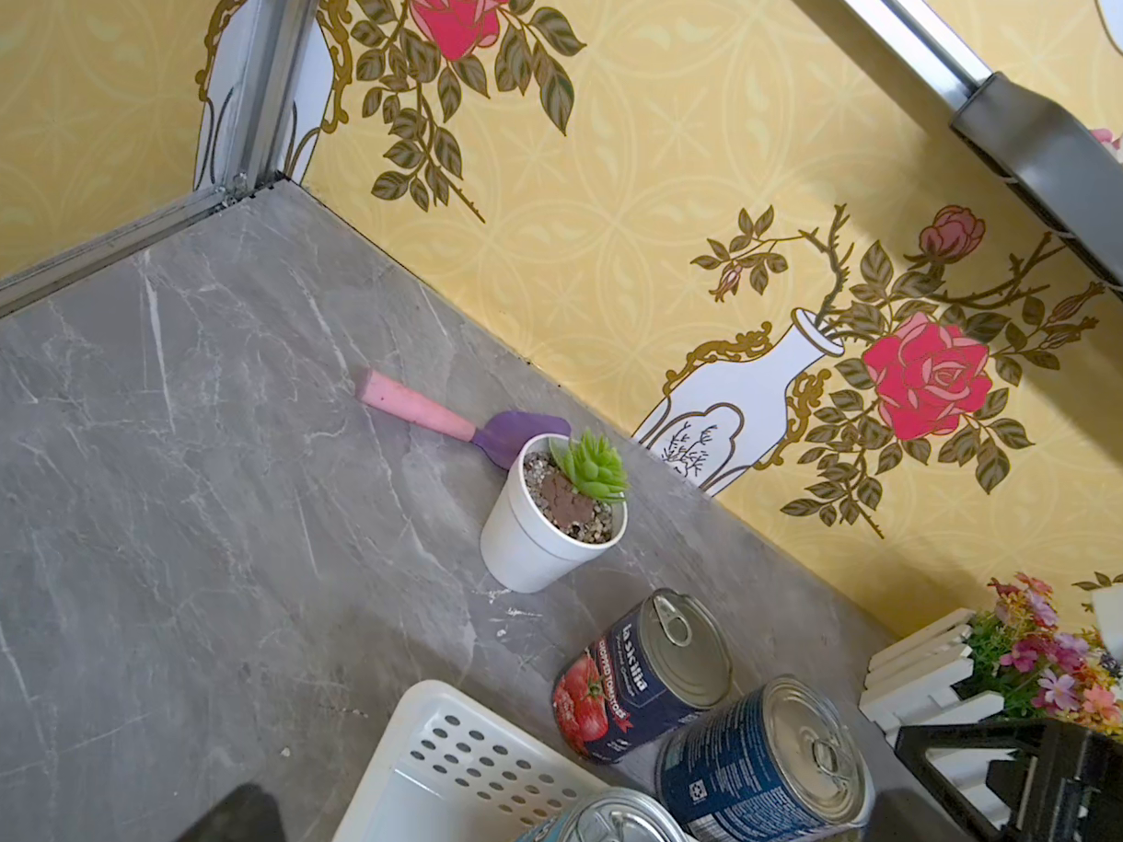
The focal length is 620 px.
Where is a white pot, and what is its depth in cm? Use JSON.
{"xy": [531, 552], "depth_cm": 43.1}
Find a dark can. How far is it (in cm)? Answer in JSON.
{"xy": [654, 671], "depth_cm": 36.0}
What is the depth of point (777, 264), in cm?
57.0
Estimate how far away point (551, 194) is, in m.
0.577
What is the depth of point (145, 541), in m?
0.350
